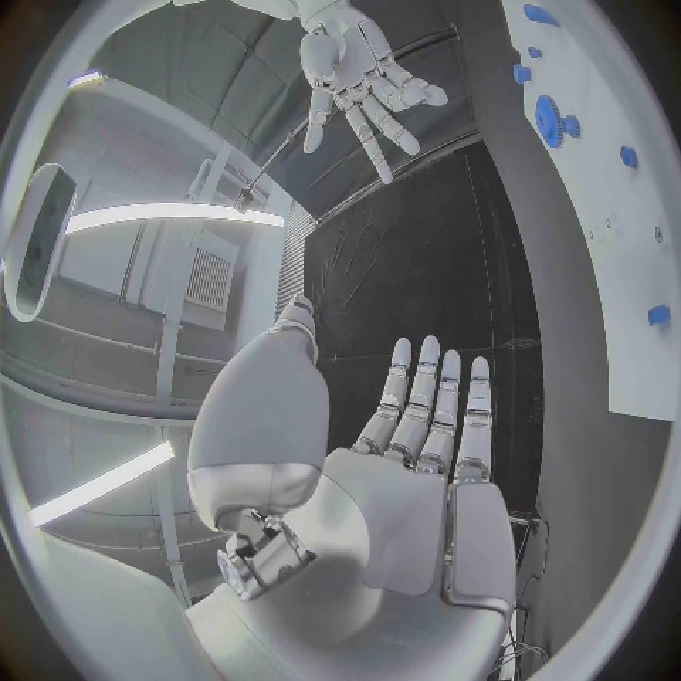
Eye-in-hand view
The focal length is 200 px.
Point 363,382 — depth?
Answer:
About 1.01 m.
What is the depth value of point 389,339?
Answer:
About 0.92 m.
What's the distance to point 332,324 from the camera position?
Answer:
About 1.22 m.
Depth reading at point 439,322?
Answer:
About 0.74 m.
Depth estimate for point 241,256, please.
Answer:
About 2.20 m.
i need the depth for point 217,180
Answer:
About 1.71 m.
